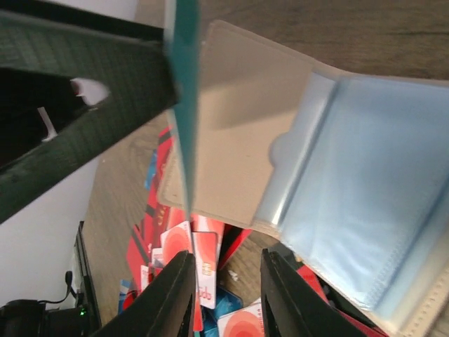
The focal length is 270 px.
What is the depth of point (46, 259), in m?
0.722
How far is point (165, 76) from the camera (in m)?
0.065
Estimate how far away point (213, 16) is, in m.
0.290
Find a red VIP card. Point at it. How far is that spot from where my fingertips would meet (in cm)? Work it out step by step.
Where the fingertips would meet: at (227, 267), depth ≈ 9.5 cm
Red VIP card: at (205, 240), depth ≈ 21.5 cm
Forward = object depth - fingertip depth = 21.5 - 9.5 = 12.0 cm
Right of the fingertips ≈ -1.6 cm
Down from the fingertips ≈ 2.2 cm
Distance = sqrt(forward^2 + right^2 + down^2) = sqrt(12.0^2 + (-1.6)^2 + 2.2^2) = 12.3 cm
